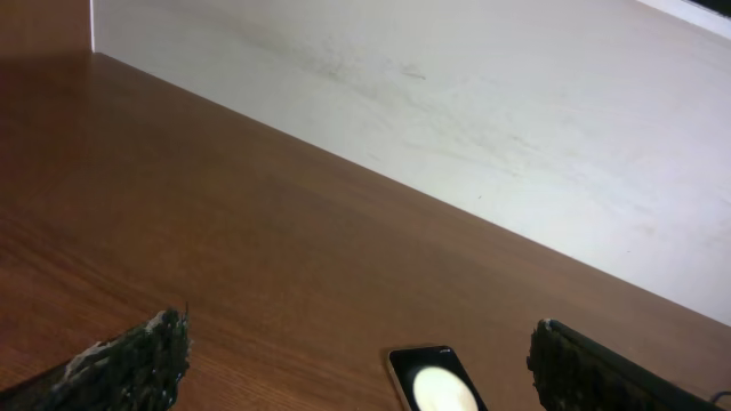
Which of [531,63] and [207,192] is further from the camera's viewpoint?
[531,63]

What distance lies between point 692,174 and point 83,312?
0.754 m

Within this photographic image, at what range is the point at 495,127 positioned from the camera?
574 mm

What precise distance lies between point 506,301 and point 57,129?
1.851 ft

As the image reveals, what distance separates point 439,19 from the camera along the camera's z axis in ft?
1.727

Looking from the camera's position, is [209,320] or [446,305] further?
[446,305]

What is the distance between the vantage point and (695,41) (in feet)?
1.575

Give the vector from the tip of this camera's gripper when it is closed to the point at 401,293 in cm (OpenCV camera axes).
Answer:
(3.9, 6.0, 30.0)

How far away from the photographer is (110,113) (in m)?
0.488

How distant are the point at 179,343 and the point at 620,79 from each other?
2.034ft

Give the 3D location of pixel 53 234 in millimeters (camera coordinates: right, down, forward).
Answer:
(-255, 23, 299)

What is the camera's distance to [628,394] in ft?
0.213

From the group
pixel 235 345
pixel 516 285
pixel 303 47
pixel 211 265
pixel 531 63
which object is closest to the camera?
pixel 235 345

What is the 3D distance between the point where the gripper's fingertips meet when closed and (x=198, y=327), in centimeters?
22.9

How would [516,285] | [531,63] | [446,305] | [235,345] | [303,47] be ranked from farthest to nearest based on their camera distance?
[303,47]
[531,63]
[516,285]
[446,305]
[235,345]

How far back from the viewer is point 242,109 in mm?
640

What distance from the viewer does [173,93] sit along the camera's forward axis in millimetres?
615

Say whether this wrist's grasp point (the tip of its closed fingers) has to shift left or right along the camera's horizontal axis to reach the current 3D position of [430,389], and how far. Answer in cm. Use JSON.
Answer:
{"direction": "right", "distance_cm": 5.3}

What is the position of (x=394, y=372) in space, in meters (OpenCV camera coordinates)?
(0.024, 0.138, 0.306)

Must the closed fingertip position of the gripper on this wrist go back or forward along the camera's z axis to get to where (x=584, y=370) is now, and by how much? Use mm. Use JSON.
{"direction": "back", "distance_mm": 18}

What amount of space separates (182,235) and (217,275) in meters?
0.060

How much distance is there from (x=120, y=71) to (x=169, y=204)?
381mm

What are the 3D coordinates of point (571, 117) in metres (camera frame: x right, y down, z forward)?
(0.305, -0.132, 0.546)

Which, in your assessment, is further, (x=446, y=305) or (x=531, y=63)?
(x=531, y=63)

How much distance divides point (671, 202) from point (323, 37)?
596mm

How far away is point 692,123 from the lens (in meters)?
0.519

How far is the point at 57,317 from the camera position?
0.246 metres
